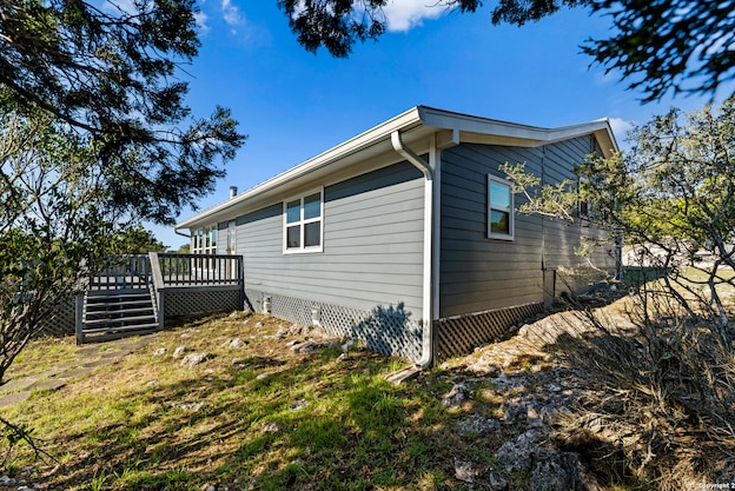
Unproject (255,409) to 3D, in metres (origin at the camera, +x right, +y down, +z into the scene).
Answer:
(-1.27, 1.85, 3.48)

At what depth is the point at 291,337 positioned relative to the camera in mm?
6427

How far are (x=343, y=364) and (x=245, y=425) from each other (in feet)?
5.76

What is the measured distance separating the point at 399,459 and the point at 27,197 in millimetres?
3717

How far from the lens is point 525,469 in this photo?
2.27m

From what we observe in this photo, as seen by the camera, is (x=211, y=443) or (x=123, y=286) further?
(x=123, y=286)

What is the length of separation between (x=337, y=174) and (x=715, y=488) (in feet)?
19.1

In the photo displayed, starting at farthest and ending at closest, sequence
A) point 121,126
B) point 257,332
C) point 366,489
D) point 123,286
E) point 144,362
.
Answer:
point 123,286 > point 257,332 > point 144,362 > point 121,126 > point 366,489

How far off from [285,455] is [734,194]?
4.25 metres

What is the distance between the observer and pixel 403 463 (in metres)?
2.46

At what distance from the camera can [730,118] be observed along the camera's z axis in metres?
2.37

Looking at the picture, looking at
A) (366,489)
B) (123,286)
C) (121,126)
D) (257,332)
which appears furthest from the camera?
(123,286)

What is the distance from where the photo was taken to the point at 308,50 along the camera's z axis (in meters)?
3.48

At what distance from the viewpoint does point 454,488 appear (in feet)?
7.16

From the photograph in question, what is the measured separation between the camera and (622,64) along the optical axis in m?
1.01

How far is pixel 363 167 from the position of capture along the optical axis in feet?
18.1

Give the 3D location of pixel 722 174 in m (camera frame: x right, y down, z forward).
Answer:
(2.80, -0.56, 2.38)

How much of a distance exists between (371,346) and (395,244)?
1.83 m

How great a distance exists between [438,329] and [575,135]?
6416 millimetres

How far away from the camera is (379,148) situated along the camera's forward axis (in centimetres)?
464

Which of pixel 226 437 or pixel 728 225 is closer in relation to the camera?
pixel 728 225

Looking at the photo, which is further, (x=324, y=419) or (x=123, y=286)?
(x=123, y=286)

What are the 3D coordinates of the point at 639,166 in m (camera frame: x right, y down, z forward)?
(2.56, -0.74, 2.85)
